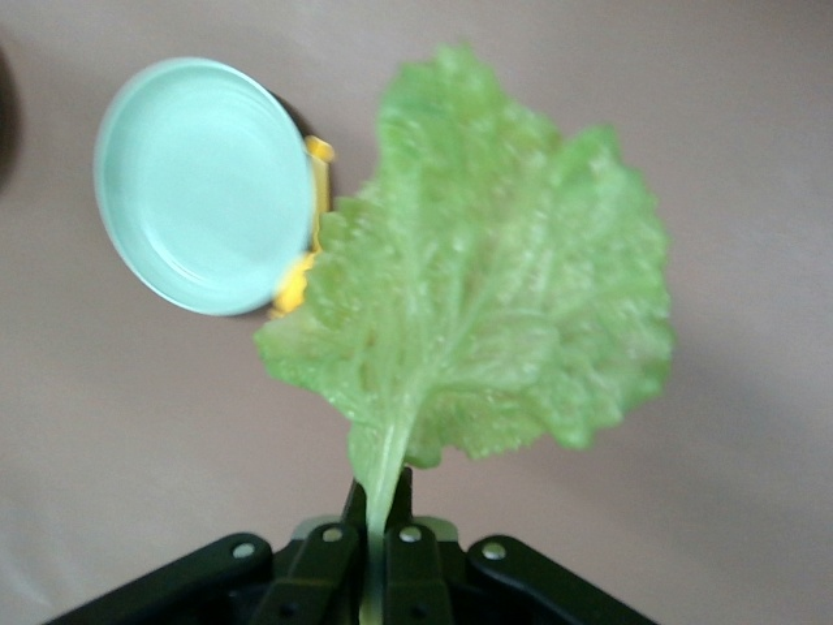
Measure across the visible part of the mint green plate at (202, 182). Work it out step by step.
Actual size ~ 19.8 cm
Edges: (172, 302), (245, 76)
Size in pixels = sqrt((245 - 172)**2 + (302 - 76)**2) = 237 px
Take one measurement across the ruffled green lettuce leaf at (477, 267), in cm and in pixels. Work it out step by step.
Actual size ~ 11.3 cm
Edges: (298, 386), (629, 168)
Size in pixels = sqrt((629 - 298)**2 + (386 - 168)**2) = 396 px
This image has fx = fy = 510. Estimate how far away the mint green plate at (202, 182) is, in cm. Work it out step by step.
Distance from the camera = focal length * actual size / size in pixels = 510 * 19.8 / 237 = 42.6 cm
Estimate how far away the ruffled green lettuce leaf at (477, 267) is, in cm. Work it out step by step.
Distance from the camera = focal length * actual size / size in pixels = 510 * 11.3 / 396 = 14.6 cm
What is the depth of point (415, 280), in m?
0.14
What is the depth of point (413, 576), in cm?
9.6
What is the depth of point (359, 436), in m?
0.15
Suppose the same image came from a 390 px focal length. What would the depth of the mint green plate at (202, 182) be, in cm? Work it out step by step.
Distance from the camera = focal length * actual size / size in pixels = 390 * 19.8 / 237 = 32.6 cm
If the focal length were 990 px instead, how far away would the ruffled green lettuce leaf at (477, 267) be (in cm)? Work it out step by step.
Distance from the camera = focal length * actual size / size in pixels = 990 * 11.3 / 396 = 28.2 cm
